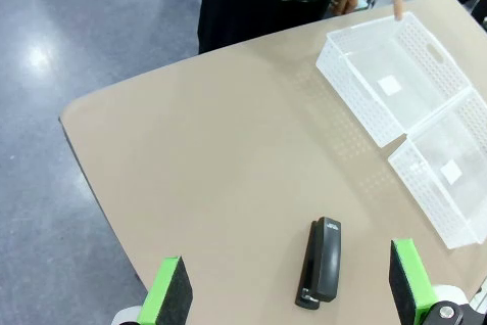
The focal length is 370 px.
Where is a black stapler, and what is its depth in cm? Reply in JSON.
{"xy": [322, 262], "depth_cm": 43.4}
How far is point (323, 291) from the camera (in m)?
0.410
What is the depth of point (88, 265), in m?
1.160
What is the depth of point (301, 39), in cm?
67.5
